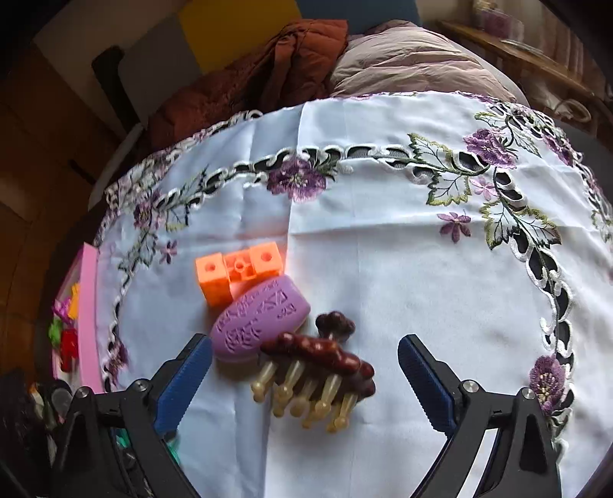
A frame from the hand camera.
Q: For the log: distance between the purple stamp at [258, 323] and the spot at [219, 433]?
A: 9.5 centimeters
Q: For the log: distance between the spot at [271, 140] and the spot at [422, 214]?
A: 18.7 centimeters
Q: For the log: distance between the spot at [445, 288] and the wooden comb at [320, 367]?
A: 10.2 centimeters
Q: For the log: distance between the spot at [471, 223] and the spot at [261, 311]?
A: 16.5 centimeters
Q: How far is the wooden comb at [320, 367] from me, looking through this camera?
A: 9.6 centimeters
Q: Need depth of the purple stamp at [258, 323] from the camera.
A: 13.7 centimeters
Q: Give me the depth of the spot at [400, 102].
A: 22.0 centimeters
